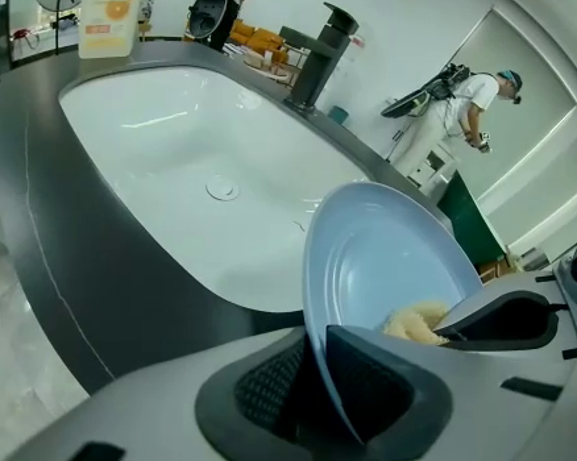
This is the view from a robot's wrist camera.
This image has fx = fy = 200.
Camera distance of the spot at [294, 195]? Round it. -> 14 inches
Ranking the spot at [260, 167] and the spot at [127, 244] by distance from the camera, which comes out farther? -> the spot at [260, 167]
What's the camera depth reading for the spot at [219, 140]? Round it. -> 15 inches
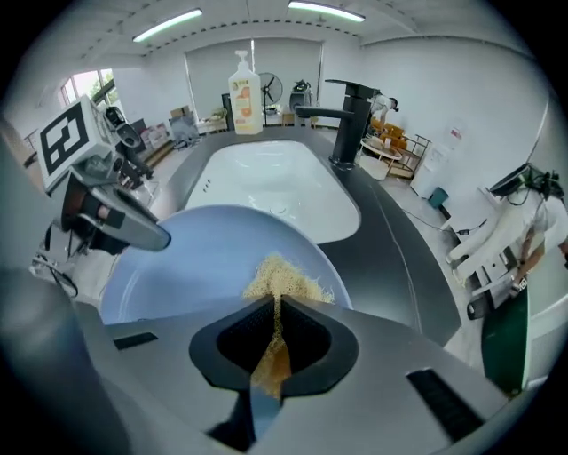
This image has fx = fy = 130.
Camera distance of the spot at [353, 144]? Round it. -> 10 inches
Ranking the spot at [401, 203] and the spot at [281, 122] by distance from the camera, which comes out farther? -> the spot at [281, 122]
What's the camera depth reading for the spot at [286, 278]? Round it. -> 5 inches
